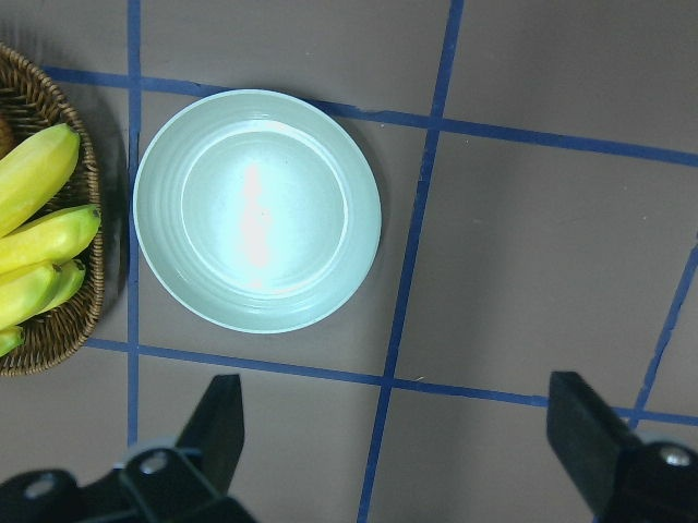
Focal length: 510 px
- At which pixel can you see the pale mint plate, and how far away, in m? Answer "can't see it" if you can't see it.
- (x=255, y=209), 0.420 meters
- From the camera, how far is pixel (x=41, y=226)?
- Close to 0.371 meters.
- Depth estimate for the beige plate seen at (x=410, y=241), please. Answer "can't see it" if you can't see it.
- can't see it
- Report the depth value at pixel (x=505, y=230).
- 0.429 meters, roughly.
